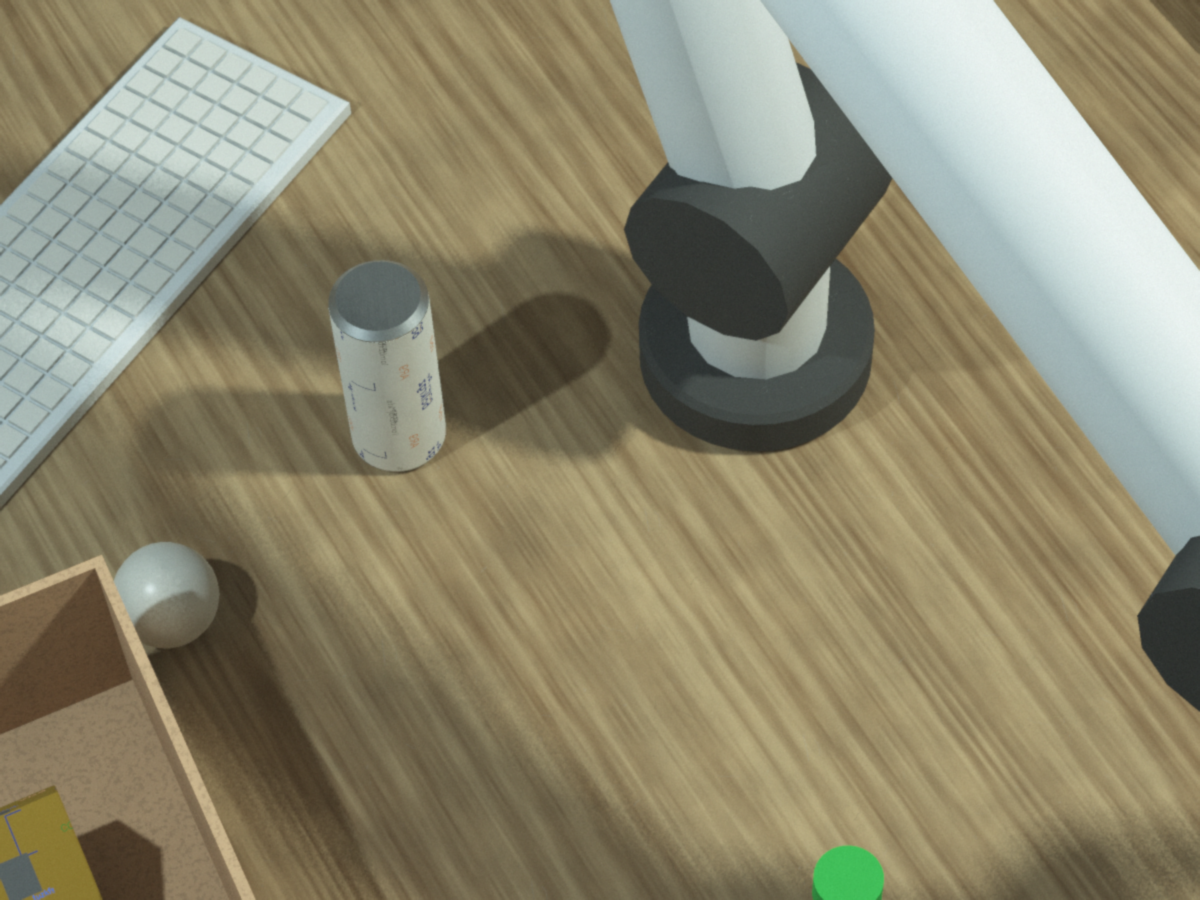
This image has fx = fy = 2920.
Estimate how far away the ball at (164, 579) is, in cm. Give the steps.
True size ~ 5.6 cm
Opposite edges: (149, 544), (192, 640)
Apparent size = sqrt((192 - 149)**2 + (640 - 544)**2) = 105 px
Depth = focal length * true size / apparent size = 2920 * 5.6 / 105 = 155.7 cm
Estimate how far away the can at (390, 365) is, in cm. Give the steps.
True size ~ 5.2 cm
Opposite edges: (340, 374), (436, 357)
Apparent size = sqrt((436 - 340)**2 + (374 - 357)**2) = 97 px
Depth = focal length * true size / apparent size = 2920 * 5.2 / 97 = 156.5 cm
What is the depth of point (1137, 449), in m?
1.187
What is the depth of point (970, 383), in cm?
165.5
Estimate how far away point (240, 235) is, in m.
1.722
